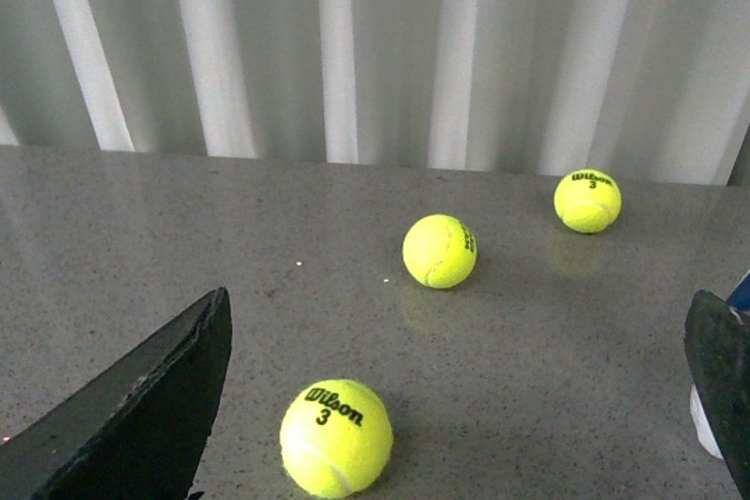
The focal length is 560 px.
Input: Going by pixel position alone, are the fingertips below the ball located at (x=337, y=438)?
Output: No.
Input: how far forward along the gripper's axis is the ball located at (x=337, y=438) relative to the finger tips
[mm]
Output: Only counting the approach direction, the ball located at (x=337, y=438) is forward of the fingertip plane by 126 mm.
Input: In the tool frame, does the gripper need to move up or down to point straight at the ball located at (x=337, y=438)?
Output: To aim directly at the ball located at (x=337, y=438), the end effector must shift, in its own frame, down.
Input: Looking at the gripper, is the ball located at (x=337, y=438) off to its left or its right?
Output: With respect to the fingers, the ball located at (x=337, y=438) is located on the left.
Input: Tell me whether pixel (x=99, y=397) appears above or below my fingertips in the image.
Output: Pixel (x=99, y=397) appears below the fingertips in the image.
